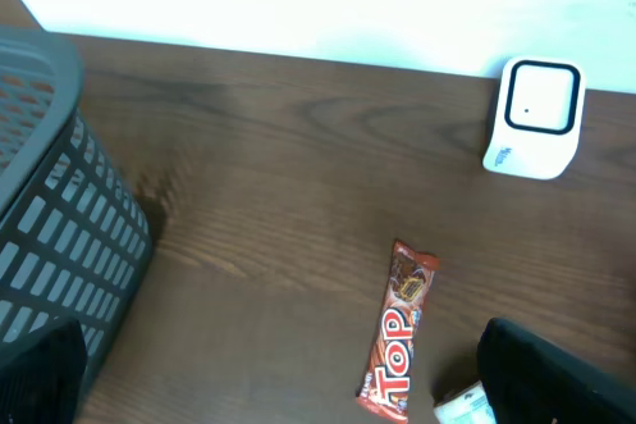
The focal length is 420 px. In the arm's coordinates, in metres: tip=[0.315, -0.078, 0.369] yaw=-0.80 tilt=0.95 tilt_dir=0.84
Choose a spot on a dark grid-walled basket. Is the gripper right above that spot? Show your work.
Dark grid-walled basket: pixel (9, 237)
Going straight down, the gripper lands at: (310, 399)
Error right in the image ≈ -0.192 m
Error up in the image ≈ 0.087 m
Image right, in the arm's axes = (cos(yaw), sin(yaw)) = (cos(-0.80), sin(-0.80)) = (0.697, -0.717)
Image up, in the arm's axes = (-sin(yaw), cos(yaw)) = (0.717, 0.697)
Move = error right · image right + error up · image up = -0.192 · (0.697, -0.717) + 0.087 · (0.717, 0.697) = (-0.071, 0.198) m
New position = tip + move = (0.315, -0.078) + (-0.071, 0.198) = (0.244, 0.120) m
Length of the move = √((-0.071)² + 0.198²) = 0.210 m
Lined up (within 0.02 m)? 0.210 ≥ 0.02, so no
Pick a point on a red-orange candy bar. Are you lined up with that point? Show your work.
Red-orange candy bar: pixel (387, 379)
Going straight down, the gripper lands at: (310, 399)
Error right in the image ≈ 0.078 m
Error up in the image ≈ 0.018 m
Image right, in the arm's axes = (cos(yaw), sin(yaw)) = (cos(-0.80), sin(-0.80)) = (0.697, -0.717)
Image up, in the arm's axes = (-sin(yaw), cos(yaw)) = (0.717, 0.697)
Move = error right · image right + error up · image up = 0.078 · (0.697, -0.717) + 0.018 · (0.717, 0.697) = (0.067, -0.043) m
New position = tip + move = (0.315, -0.078) + (0.067, -0.043) = (0.382, -0.121) m
Length of the move = √(0.067² + (-0.043)²) = 0.080 m
Lined up (within 0.02 m)? 0.080 ≥ 0.02, so no
